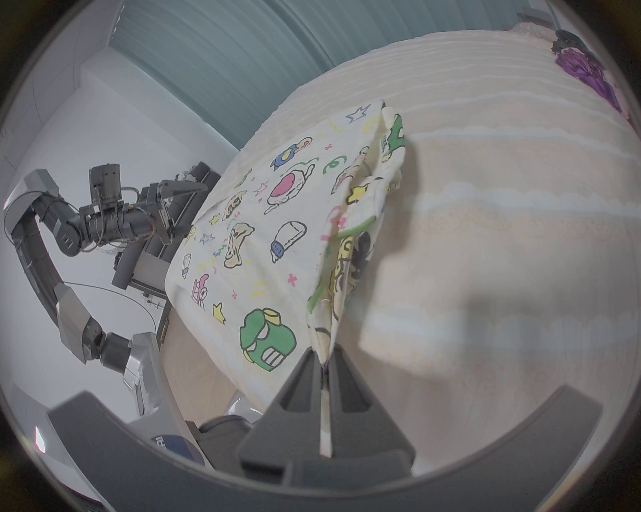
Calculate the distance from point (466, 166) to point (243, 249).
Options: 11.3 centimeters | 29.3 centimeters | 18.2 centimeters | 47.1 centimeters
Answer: 18.2 centimeters
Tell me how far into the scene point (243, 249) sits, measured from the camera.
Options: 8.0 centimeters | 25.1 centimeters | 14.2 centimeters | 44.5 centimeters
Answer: 14.2 centimeters
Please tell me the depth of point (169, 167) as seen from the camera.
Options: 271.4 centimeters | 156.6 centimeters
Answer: 156.6 centimeters
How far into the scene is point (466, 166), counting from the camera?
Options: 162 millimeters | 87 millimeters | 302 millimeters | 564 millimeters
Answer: 87 millimeters
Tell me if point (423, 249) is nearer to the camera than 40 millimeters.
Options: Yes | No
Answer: No
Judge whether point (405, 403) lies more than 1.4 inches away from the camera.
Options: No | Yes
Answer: Yes
